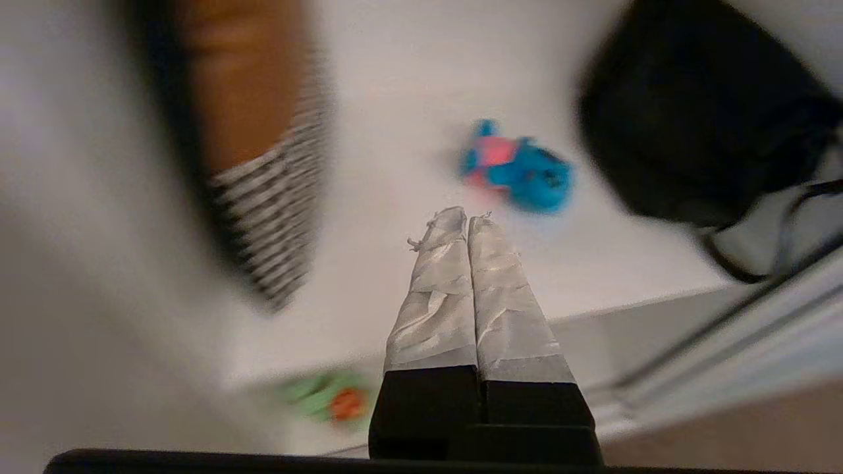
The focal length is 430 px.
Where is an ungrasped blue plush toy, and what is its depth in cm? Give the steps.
Location: (508, 163)
Opposite edges: (472, 146), (569, 193)
Span in the image = sqrt((569 - 472)^2 + (193 - 146)^2) = 108 px
Actual span ≈ 15.2 cm
Distance = focal length * actual span / span in the image = 430 * 15.2 / 108 = 60.5 cm
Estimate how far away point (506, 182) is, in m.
0.611
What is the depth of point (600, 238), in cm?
63.4
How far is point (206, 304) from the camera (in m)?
0.450
